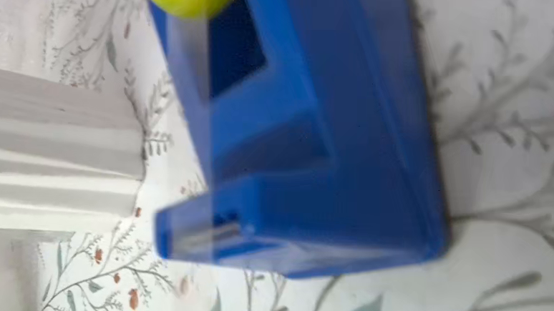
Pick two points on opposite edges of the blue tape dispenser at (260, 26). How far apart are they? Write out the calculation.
Physical span ≈ 7.7 cm
Opposite edges: (157, 33), (414, 17)
Span in the image = √((414 − 157)² + (33 − 17)²) = 257 px
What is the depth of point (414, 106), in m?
0.133
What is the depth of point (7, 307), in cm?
39.9
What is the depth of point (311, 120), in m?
0.117
